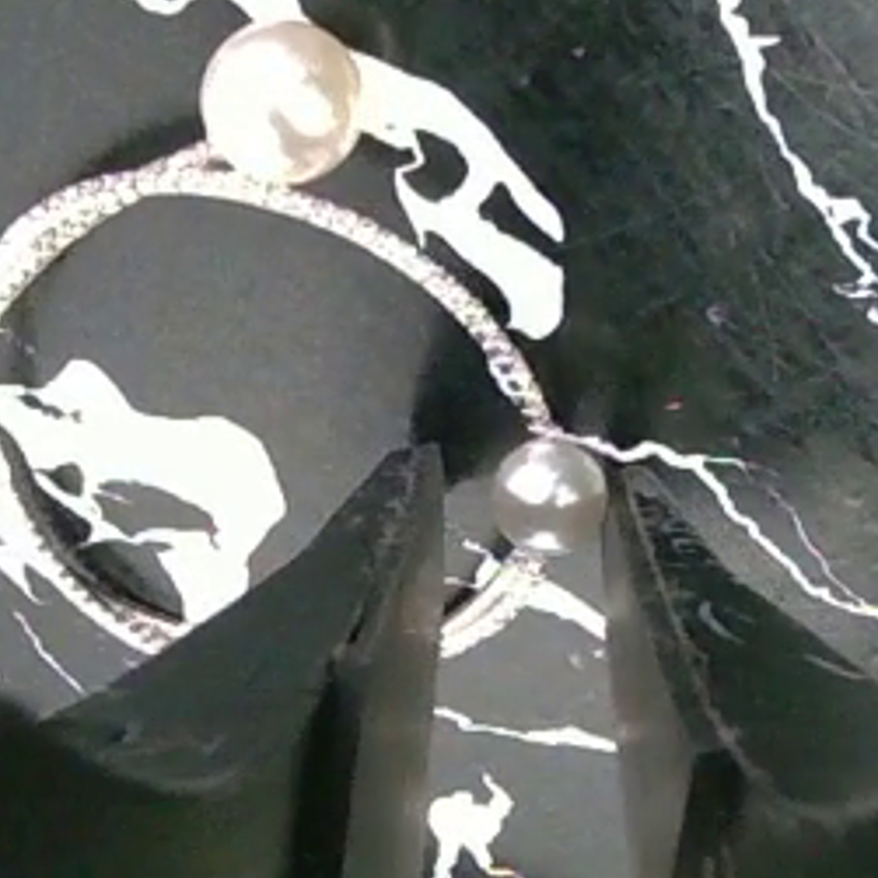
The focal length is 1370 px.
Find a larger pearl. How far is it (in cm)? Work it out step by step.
Position in the image: (281, 85)
Endpoints: (279, 22), (279, 183)
Size in the image = 183 - 22 = 161 px
Actual size ≈ 1.6 cm
Distance from the camera = focal length · actual size / size in the image = 1370 · 1.6 / 161 = 13.6 cm
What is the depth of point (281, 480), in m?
0.157
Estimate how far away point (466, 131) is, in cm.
13.7
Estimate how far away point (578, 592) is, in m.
0.160
